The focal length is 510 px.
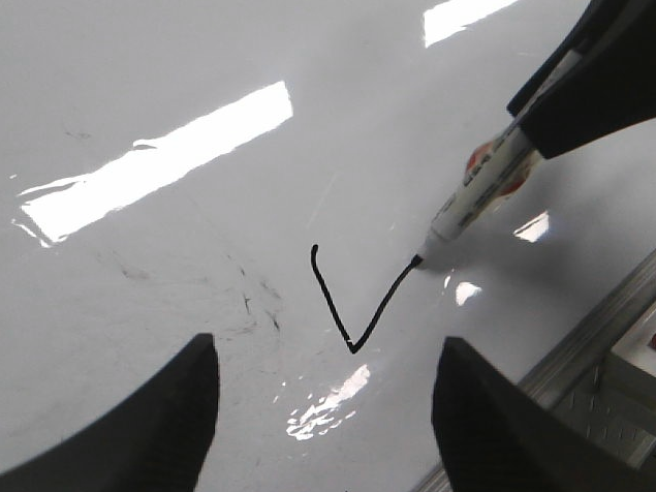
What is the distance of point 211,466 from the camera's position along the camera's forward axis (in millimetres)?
208

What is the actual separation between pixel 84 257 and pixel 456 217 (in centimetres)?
16.5

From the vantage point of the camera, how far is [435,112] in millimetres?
299

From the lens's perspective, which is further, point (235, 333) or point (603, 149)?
point (603, 149)

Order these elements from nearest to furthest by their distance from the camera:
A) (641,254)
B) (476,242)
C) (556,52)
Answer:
(556,52), (476,242), (641,254)

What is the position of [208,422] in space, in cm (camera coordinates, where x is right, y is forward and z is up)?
(-2.4, 10.3, -3.5)

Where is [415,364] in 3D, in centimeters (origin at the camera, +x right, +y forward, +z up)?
(4.2, 24.8, -5.7)

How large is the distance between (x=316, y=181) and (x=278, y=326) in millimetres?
77

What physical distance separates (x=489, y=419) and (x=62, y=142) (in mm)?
217

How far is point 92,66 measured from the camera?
0.794 ft

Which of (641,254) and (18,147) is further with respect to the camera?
(641,254)

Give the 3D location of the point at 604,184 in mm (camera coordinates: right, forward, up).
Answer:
(174, 322, 39)

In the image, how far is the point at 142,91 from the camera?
9.70 inches

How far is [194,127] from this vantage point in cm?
24.9

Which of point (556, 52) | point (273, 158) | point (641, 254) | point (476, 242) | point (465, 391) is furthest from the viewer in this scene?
point (641, 254)

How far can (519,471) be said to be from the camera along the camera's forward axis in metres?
0.071

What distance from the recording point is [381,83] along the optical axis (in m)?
0.293

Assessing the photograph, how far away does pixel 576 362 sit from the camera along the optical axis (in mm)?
270

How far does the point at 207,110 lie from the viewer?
254 mm

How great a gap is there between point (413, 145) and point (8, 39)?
0.206m

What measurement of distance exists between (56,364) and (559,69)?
0.235 m

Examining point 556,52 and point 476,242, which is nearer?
point 556,52
